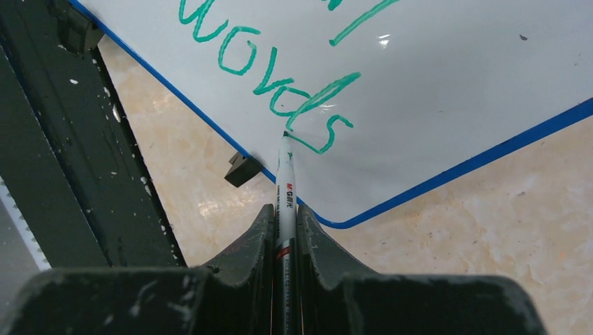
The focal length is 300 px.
Depth check: which is nearer the camera, the surface at [156, 49] or the surface at [327, 261]?
=> Looks like the surface at [327, 261].
Answer this for the image: the surface at [29, 85] closer to the camera than the surface at [290, 197]? Return a boolean.
=> False
Judging by depth only, is the surface at [98, 67] nearer to the viewer than the surface at [465, 161]? Return a boolean.
=> False
If you measured straight from the surface at [29, 85] to the surface at [465, 161] with a ruler, what would you get? [millimeters]
=> Around 313 mm.
How far away does the surface at [252, 98] sit from the point where this was shot? [millimeters]
=> Close to 179 mm.
